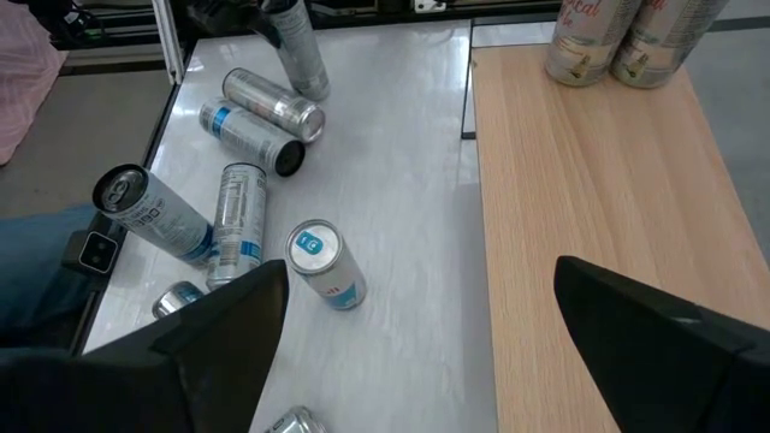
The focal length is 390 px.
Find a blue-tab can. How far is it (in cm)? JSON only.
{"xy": [319, 256], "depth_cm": 33.7}
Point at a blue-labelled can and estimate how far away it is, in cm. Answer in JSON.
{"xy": [135, 199], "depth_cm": 35.9}
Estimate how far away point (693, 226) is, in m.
0.296
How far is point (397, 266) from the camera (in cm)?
46.4
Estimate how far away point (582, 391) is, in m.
0.255
